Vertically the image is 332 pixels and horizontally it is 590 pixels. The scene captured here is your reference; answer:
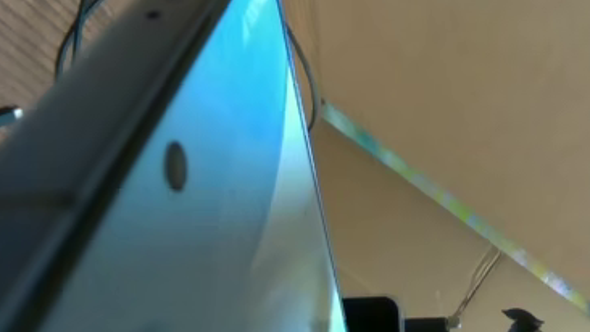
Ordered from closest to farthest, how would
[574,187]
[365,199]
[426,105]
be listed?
[574,187] → [426,105] → [365,199]

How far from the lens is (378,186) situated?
1.052 metres

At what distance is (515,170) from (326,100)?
0.419 metres

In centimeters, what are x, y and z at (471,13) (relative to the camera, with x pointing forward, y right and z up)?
(55.2, 19.3, 16.7)

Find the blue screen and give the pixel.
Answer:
(179, 249)

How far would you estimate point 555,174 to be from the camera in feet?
2.234

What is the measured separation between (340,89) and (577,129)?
457 mm

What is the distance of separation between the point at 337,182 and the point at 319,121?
0.138m

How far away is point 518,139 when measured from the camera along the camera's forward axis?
0.679 meters

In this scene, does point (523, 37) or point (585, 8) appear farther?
point (523, 37)

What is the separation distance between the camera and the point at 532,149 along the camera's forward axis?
0.673 meters

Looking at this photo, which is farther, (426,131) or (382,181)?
(382,181)

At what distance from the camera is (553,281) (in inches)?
37.97

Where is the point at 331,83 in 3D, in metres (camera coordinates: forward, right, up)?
(0.957, 0.068, 0.151)

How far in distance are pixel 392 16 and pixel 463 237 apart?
529 mm

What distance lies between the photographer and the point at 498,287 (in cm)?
97.2

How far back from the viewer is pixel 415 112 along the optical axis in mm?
816

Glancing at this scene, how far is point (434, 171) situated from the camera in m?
0.959
